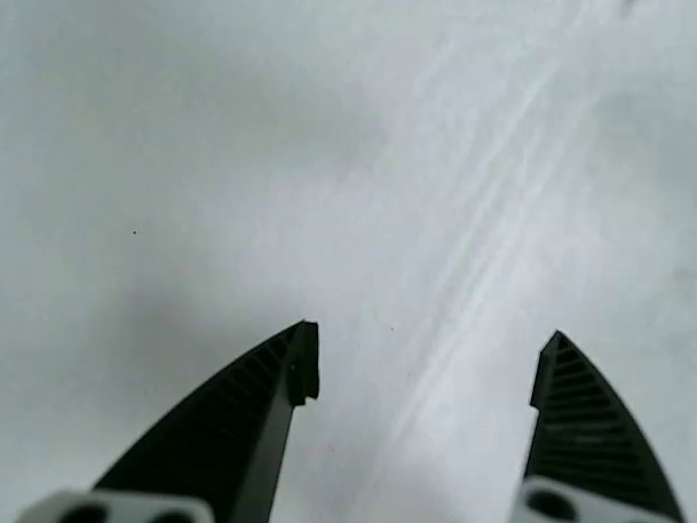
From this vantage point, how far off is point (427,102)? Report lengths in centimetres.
Approximately 19.0 cm
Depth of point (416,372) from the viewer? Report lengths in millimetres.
Approximately 204 mm
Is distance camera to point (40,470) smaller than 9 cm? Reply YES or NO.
NO
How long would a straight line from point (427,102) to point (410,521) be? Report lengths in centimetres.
Approximately 16.7 cm
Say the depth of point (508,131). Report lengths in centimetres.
Approximately 18.9 cm
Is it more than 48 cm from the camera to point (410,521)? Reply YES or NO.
NO
